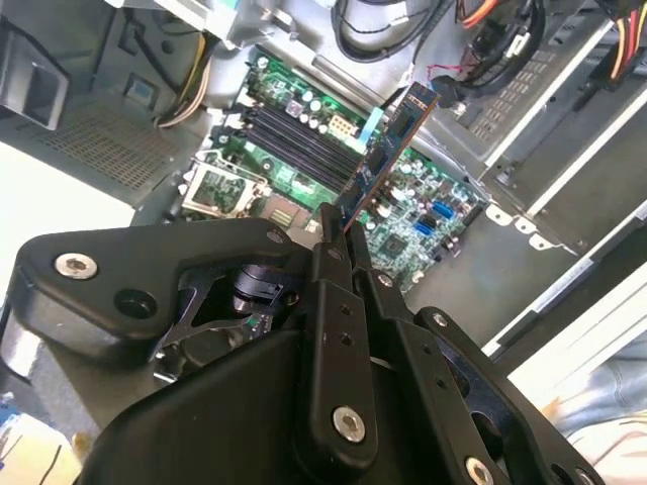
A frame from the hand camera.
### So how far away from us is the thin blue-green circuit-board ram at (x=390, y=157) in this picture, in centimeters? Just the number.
14.2

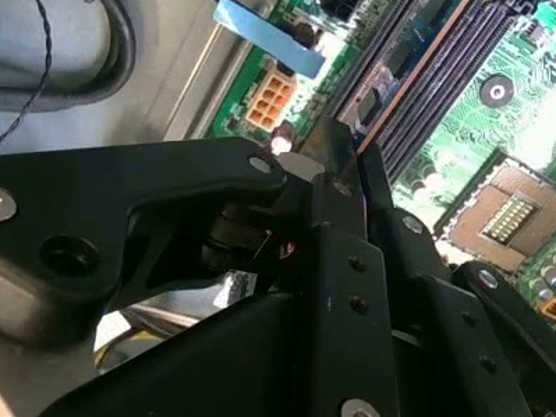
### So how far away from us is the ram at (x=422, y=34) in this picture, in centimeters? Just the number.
16.9

